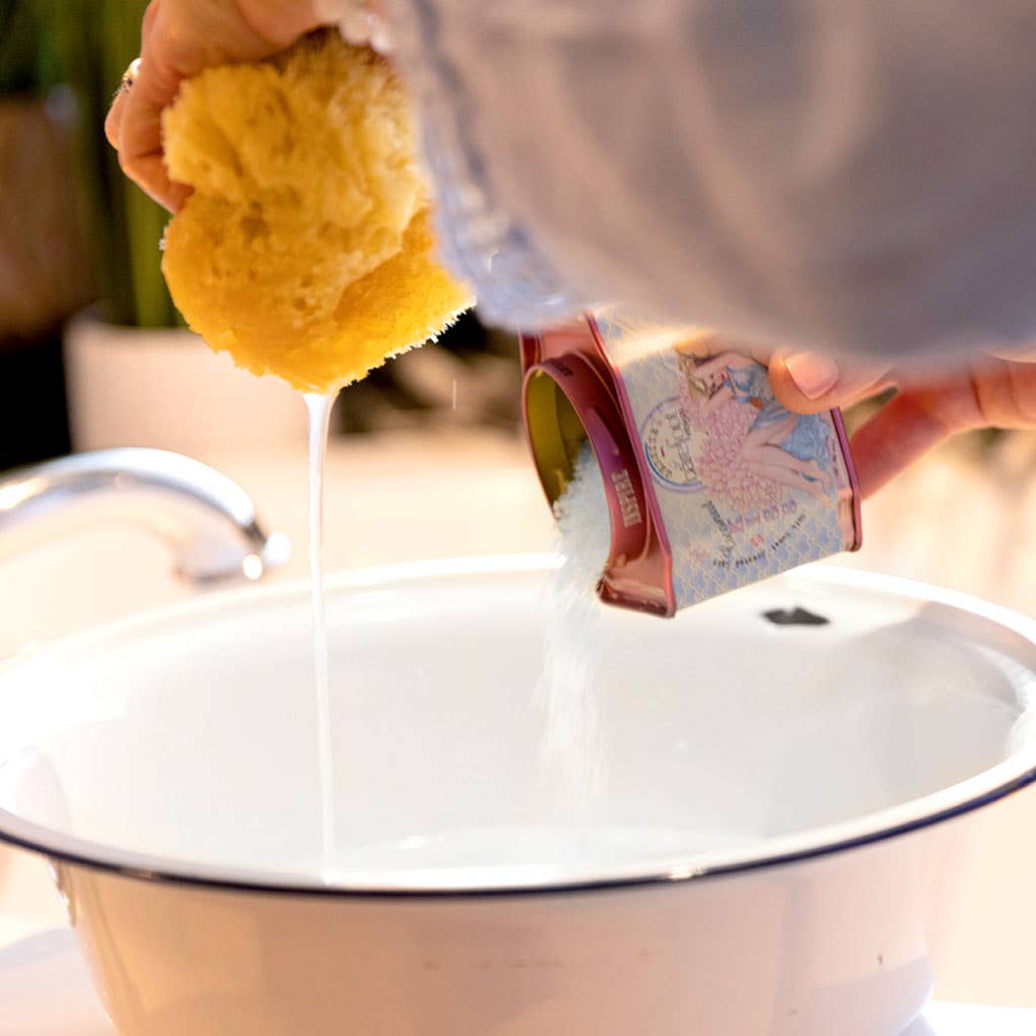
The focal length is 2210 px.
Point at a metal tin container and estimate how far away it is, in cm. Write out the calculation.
Position in the image: (686, 460)
Endpoints: (521, 345), (826, 556)
Size in the image = sqrt((826 - 521)**2 + (556 - 345)**2) = 371 px
Physical size ~ 12.6 cm
Distance = focal length * physical size / size in the image = 2210 * 12.6 / 371 = 75.1 cm
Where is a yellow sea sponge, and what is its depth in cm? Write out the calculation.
Position in the image: (303, 216)
Endpoints: (268, 63), (343, 383)
Size in the image = sqrt((343 - 268)**2 + (383 - 63)**2) = 329 px
Physical size ~ 9.1 cm
Distance = focal length * physical size / size in the image = 2210 * 9.1 / 329 = 61.1 cm
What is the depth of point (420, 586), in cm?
82.1
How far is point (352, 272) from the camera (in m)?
0.619
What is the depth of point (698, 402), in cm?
74.6
